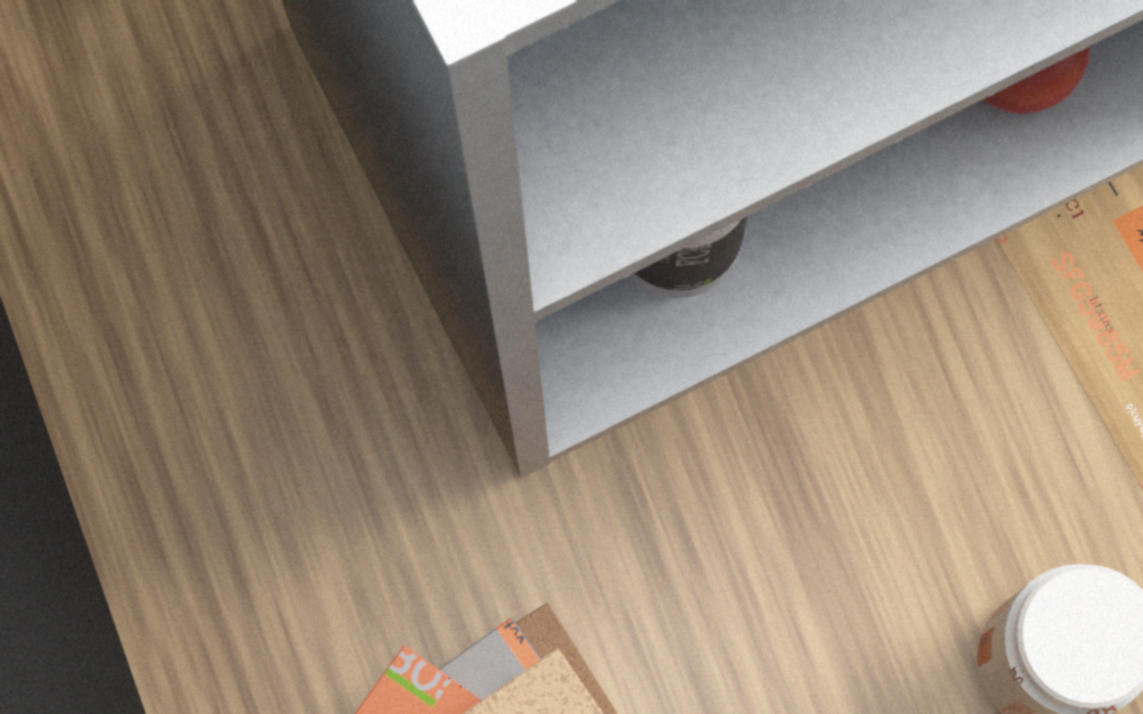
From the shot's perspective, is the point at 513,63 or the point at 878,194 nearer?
the point at 513,63

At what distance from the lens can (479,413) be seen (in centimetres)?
123.1

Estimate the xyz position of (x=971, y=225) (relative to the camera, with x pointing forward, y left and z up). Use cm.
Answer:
(123.1, -18.4, 6.1)

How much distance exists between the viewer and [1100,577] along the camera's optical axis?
110.0 centimetres

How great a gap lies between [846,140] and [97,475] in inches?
17.65

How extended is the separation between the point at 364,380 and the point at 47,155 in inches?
7.32

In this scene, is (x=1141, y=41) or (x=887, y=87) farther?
(x=1141, y=41)

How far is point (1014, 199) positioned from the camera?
4.047 feet

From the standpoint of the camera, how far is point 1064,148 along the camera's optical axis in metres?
1.238

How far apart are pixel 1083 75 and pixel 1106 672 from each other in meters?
0.303

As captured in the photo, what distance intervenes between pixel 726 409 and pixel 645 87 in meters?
0.318

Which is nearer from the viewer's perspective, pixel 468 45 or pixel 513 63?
pixel 468 45

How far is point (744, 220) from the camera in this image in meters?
1.151

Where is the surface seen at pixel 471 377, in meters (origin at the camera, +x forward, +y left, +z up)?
(1.216, 0.046, -0.009)

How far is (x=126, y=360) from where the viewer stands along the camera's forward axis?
48.75 inches

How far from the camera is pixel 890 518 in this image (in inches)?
48.00

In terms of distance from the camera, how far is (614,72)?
37.02 inches
